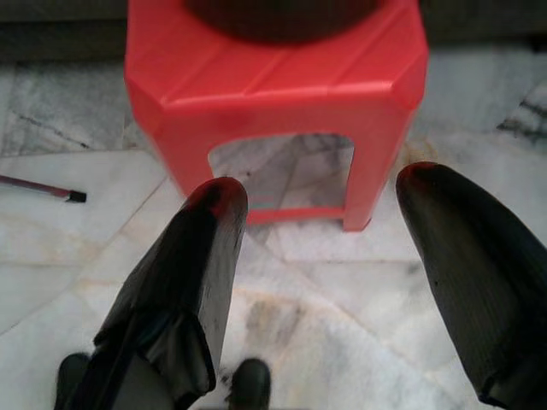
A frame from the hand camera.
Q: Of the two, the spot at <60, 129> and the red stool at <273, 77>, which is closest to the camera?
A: The red stool at <273, 77> is nearer.
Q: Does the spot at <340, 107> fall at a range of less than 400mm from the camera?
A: Yes.
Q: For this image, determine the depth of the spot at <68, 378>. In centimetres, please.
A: 62.1cm or so.
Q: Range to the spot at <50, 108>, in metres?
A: Estimated at 0.810m.
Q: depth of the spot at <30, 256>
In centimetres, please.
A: It's roughly 70.8cm from the lens.
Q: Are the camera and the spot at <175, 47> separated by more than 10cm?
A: Yes.
